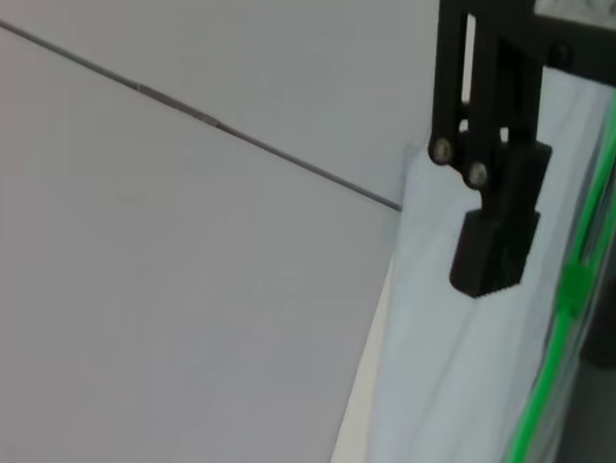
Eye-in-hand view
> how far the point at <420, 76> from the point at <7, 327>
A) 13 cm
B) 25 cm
B)
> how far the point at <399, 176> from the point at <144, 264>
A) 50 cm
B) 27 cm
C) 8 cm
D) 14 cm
D)
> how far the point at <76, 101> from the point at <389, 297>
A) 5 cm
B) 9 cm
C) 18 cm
C)
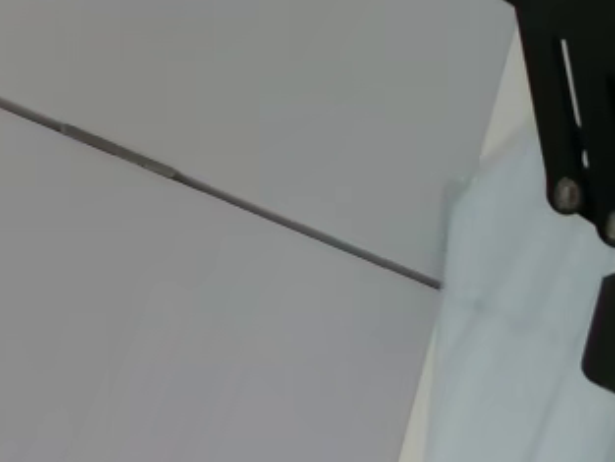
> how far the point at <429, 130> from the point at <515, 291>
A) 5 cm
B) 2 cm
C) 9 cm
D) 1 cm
C)
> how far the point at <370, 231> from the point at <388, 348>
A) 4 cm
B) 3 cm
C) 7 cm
A)
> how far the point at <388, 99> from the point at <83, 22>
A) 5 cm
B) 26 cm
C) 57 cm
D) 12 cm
D)
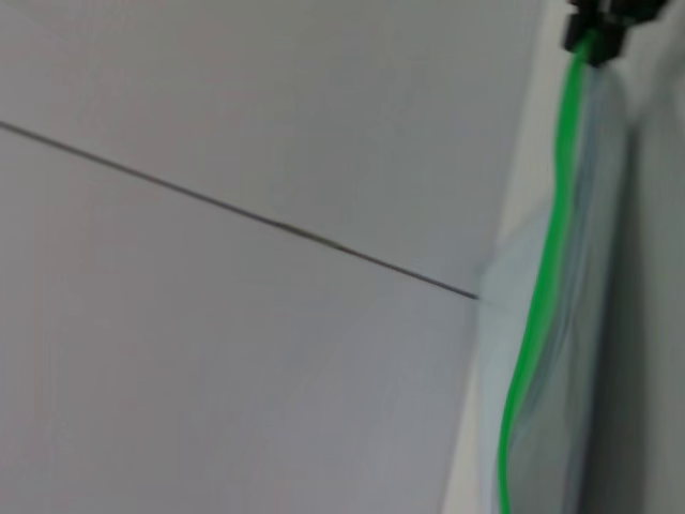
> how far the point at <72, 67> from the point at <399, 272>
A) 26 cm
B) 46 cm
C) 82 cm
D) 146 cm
A)
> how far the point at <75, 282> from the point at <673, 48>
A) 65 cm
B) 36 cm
B)
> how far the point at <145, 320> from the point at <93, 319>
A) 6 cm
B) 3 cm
B)
